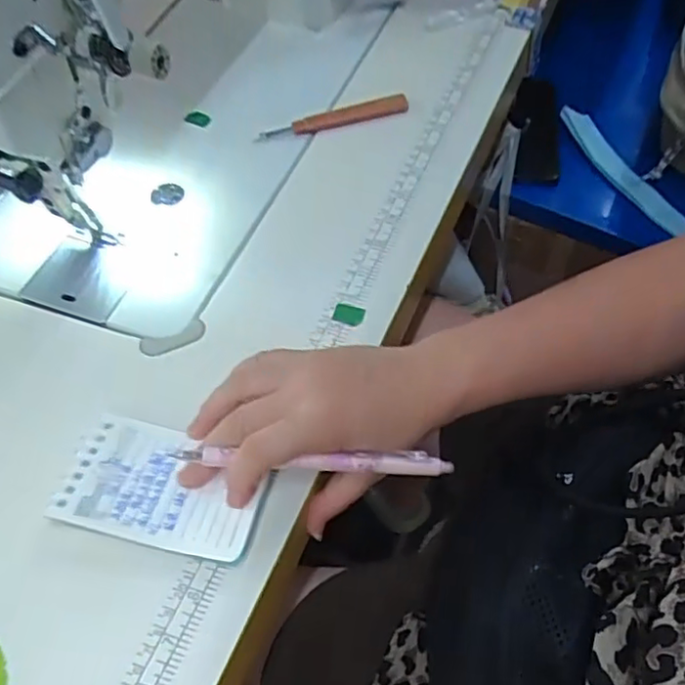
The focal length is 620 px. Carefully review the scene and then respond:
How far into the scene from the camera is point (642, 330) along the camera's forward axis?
36.4 centimetres

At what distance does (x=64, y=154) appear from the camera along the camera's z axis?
16.38 inches

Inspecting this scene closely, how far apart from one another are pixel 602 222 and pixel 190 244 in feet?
1.396

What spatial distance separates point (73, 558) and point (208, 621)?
0.091m

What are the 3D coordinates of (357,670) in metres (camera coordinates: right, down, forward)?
(0.012, 0.277, 0.484)

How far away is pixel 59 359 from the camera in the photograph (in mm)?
517

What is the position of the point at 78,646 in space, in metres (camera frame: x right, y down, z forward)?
(-0.139, 0.167, 0.339)

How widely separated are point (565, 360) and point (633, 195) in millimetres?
406

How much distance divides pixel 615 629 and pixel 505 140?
0.545 meters

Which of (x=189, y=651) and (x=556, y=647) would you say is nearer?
(x=556, y=647)

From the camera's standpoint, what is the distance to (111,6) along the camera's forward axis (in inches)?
13.23

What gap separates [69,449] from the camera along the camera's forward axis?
517 millimetres

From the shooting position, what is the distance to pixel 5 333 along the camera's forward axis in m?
0.510

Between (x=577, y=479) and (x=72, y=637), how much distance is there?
0.293 metres

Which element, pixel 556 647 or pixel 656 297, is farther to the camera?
pixel 656 297

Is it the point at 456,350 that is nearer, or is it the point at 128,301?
the point at 456,350

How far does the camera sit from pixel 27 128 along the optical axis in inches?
15.06

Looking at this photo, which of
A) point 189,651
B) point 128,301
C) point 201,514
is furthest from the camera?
point 128,301

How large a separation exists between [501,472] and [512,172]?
1.149ft

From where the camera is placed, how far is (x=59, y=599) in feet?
1.166

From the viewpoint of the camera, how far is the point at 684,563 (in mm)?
245

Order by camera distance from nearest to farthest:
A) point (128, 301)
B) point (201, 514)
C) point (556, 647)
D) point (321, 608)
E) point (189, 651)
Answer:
point (556, 647)
point (189, 651)
point (201, 514)
point (128, 301)
point (321, 608)

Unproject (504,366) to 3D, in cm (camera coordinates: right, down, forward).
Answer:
(9.8, 1.7, 36.3)
